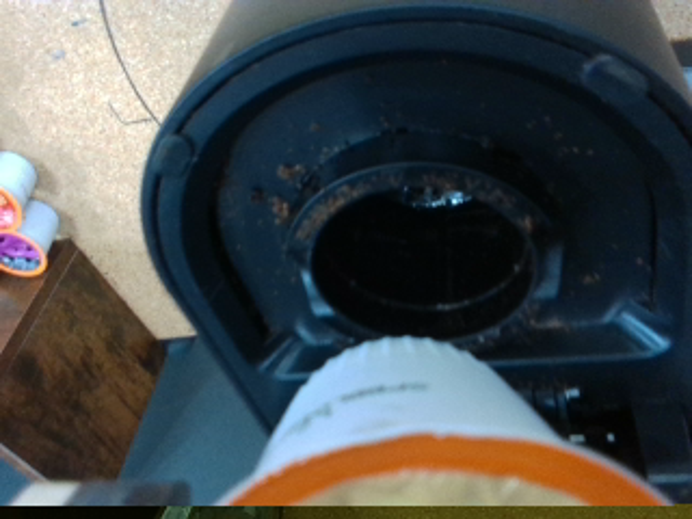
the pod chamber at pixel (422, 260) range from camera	7in
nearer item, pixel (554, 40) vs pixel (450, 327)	Pixel (554, 40)
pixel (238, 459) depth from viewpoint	20in
